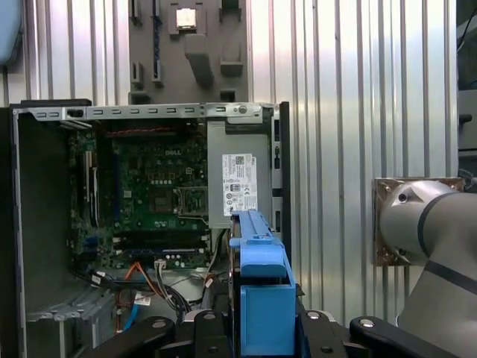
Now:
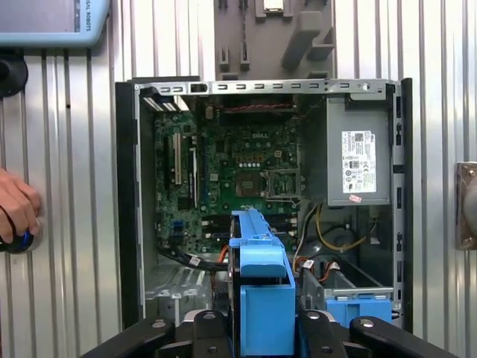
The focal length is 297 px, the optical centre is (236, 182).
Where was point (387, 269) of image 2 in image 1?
hidden
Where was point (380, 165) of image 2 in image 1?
[261, 188]
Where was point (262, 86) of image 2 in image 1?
[137, 111]
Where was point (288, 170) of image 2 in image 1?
[199, 187]
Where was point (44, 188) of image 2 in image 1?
out of view
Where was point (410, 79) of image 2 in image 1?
[287, 103]
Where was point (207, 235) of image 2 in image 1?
[118, 252]
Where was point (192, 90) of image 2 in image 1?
[69, 115]
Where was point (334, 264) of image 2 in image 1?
hidden
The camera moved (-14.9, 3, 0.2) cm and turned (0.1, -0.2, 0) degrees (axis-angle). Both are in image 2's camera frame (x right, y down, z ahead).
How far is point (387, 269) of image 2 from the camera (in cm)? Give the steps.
Same point in image 1: hidden, so can't triangulate
Depth by eye ~ 38.5 cm
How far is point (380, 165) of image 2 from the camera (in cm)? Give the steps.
Same point in image 1: (261, 188)
Lens distortion: small
Without the rotation = (261, 188) rotated by (-0.1, 0.2, 0) degrees = (262, 189)
Shift in x = 262 - 380 = -118 px
Pixels from centre = 262 - 236 = 26 px
Depth = (focal length * move right - pixels from centre * move ahead) / shift = (297 * (-14.9) - 26 * 0.2) / (-118) = (-4425.3 - 5.2) / (-118) = -4430.5 / (-118) = 37.5 cm
